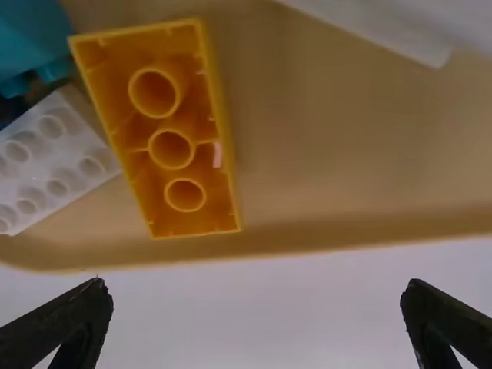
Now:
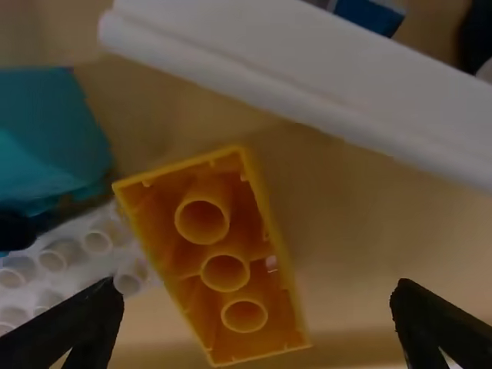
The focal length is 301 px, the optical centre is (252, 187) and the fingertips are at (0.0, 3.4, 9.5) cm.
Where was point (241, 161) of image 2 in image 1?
[196, 35]
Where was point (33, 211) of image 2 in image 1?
[8, 93]
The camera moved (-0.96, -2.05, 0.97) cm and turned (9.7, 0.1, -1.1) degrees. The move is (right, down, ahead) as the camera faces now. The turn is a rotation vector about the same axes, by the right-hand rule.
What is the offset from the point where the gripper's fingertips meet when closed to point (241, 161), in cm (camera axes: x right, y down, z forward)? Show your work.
Same point in image 1: (196, 35)
Lens distortion: small
With the camera's turn undone = (196, 35) rotated by (-9.7, -0.1, 1.1) degrees = (201, 93)
Disparity in y = 93 - 161 = -68 px
Pixels from centre = 93 - 187 = -94 px
Depth = (focal length × move down - pixels from centre × move ahead) / disparity = (301 × (-2.05) - (-94) × 0.97) / (-68) = (-617.05 - (-91.18)) / (-68) = -525.87 / (-68) = 7.7 cm
Right of the camera = (x - centre x) × depth / focal length = (241 - 252) × 7.7 / 301 = -0.3 cm
Down from the camera = (y - centre y) × depth / focal length = (161 - 187) × 7.7 / 301 = -0.7 cm
From the fingertips = (right, down, depth) - fingertips = (-0.3, -0.7, 7.7) - (0.0, 3.4, 9.5) = (-0.3, -4.1, -1.8) cm
Is that point where the fingertips would close? no
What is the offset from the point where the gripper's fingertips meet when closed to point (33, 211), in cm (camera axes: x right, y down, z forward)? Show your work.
Same point in image 1: (8, 93)
Lens distortion: small
With the camera's turn undone = (8, 93) rotated by (-9.7, -0.1, 1.1) degrees = (18, 142)
Disparity in y = 142 - 211 = -69 px
Pixels from centre = 142 - 187 = -45 px
Depth = (focal length × move down - pixels from centre × move ahead) / disparity = (301 × (-2.05) - (-45) × 0.97) / (-69) = (-617.05 - (-43.65)) / (-69) = -573.4 / (-69) = 8.3 cm
Right of the camera = (x - centre x) × depth / focal length = (33 - 252) × 8.3 / 301 = -6.0 cm
Down from the camera = (y - centre y) × depth / focal length = (211 - 187) × 8.3 / 301 = 0.7 cm
From the fingertips = (right, down, depth) - fingertips = (-6.0, 0.7, 8.3) - (0.0, 3.4, 9.5) = (-6.0, -2.7, -1.2) cm
Is that point where the fingertips would close? no
